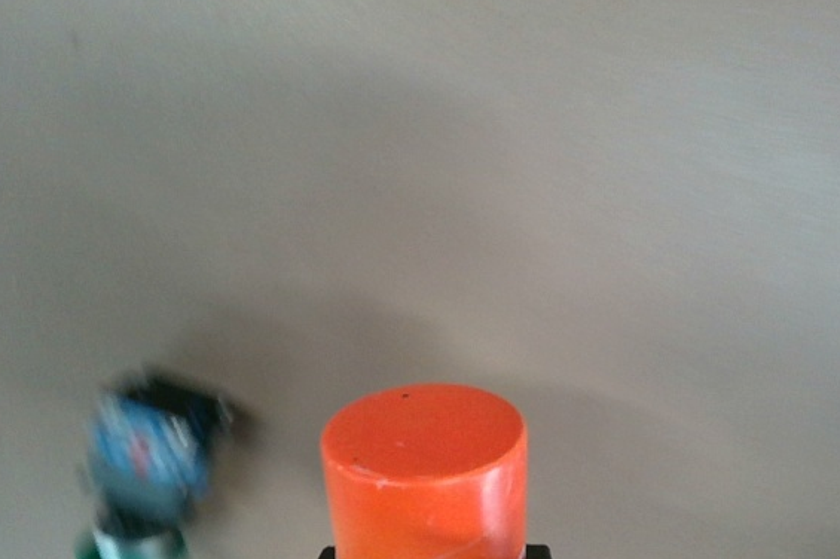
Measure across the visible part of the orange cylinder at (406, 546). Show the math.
Real size ≈ 4.4 cm
Edges: (336, 546), (524, 546)
Size in the image = 524 − 336 = 188 px
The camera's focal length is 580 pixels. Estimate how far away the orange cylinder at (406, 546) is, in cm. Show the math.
Depth = focal length × real size ÷ size in the image = 580 × 4.4 ÷ 188 = 13.6 cm
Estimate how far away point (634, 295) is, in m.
0.20
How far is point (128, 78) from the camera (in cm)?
18.3
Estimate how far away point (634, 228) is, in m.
0.19
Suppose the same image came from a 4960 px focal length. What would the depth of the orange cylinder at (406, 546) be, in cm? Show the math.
Depth = focal length × real size ÷ size in the image = 4960 × 4.4 ÷ 188 = 116.1 cm
